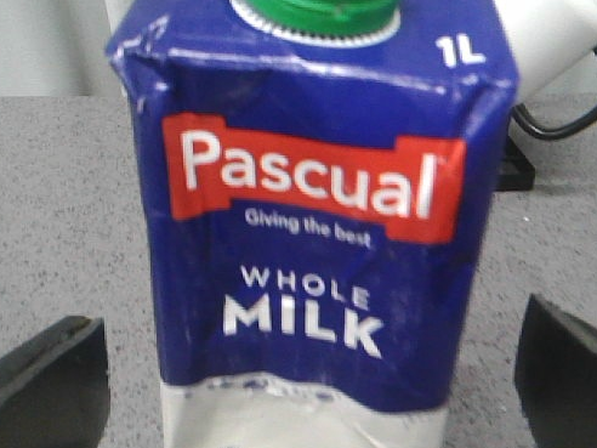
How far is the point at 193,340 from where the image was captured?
5.28 inches

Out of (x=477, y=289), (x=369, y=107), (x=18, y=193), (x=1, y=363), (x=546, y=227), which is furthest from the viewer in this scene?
(x=18, y=193)

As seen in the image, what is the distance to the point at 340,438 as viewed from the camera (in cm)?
14.6

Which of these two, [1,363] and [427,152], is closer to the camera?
[1,363]

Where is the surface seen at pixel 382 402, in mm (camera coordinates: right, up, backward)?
(19, -41, -136)

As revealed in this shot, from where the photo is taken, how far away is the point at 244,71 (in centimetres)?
10.1

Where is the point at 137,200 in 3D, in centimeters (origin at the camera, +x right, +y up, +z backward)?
(-10.9, 1.6, -40.9)

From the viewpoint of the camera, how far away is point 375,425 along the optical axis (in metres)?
0.141

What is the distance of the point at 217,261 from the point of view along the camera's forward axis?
0.123 meters

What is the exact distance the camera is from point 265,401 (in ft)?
0.471

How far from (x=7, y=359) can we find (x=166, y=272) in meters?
0.045

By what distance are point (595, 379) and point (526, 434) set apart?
0.655 feet

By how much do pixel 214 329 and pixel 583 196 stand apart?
35.3 cm

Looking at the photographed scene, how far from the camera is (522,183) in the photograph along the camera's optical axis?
1.355 feet

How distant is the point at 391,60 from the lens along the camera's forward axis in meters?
0.101

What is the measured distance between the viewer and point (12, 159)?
455 mm

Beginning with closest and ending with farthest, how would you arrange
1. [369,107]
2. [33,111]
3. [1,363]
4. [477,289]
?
[1,363] < [369,107] < [477,289] < [33,111]

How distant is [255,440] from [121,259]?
230 mm

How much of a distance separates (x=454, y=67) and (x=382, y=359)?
0.209 feet

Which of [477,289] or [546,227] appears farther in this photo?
[546,227]

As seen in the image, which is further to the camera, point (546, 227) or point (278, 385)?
point (546, 227)

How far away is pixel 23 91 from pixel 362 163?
52.3 centimetres

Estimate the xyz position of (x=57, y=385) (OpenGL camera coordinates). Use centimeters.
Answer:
(-3.3, -2.2, -8.3)
